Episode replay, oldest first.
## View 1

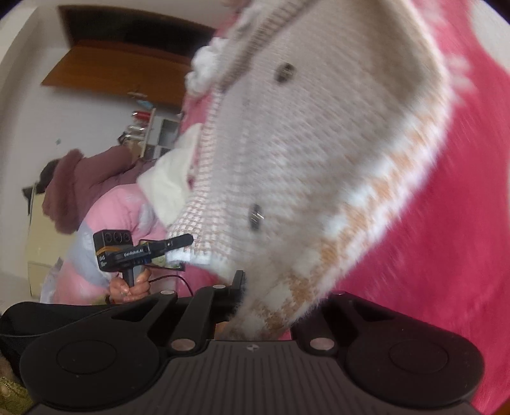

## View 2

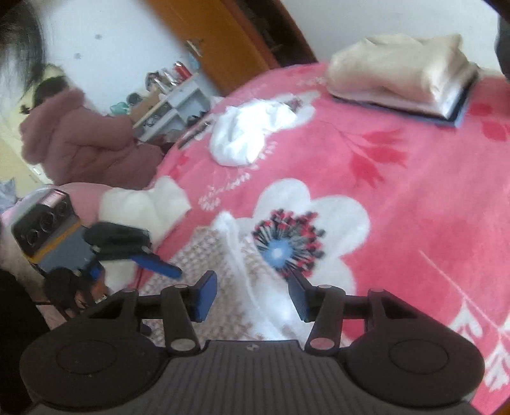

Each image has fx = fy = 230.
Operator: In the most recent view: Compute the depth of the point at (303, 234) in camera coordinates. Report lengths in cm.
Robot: 29.0
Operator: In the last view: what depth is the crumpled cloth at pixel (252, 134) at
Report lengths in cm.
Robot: 49.1
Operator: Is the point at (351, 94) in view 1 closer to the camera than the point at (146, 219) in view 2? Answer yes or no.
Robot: Yes.
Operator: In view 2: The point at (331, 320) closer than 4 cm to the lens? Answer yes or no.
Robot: No.
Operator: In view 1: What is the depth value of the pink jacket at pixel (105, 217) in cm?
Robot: 54.9
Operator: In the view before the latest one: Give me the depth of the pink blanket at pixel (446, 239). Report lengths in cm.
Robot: 8.8
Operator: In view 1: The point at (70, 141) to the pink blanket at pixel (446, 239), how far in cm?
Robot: 259.5
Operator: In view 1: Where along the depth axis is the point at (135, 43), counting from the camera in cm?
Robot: 187.4
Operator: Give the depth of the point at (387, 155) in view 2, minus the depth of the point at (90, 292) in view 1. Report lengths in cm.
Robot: -20.2
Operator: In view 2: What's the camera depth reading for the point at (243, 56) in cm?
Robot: 190.4
